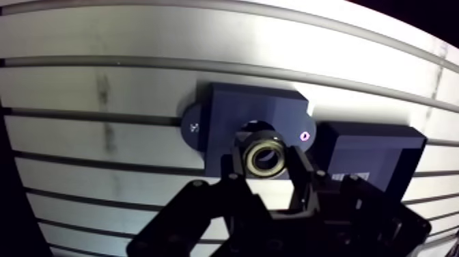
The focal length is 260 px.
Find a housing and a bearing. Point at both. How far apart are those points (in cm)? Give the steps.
Housing: pixel (256, 109), depth: about 19.6 cm
Bearing: pixel (265, 158), depth: about 18.0 cm
Difference in the image plane: about 3.5 cm
Depth difference = 19.6 - 18.0 = 1.6 cm
Total distance = sqrt(difference in the image plane^2 + depth difference^2) = sqrt(3.5^2 + 1.6^2) = 3.8 cm
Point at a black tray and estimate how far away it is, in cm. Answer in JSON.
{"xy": [372, 144], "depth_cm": 21.0}
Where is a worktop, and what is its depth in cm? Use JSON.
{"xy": [103, 41], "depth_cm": 18.6}
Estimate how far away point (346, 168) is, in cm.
25.0
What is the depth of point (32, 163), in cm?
22.9
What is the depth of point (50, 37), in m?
0.18
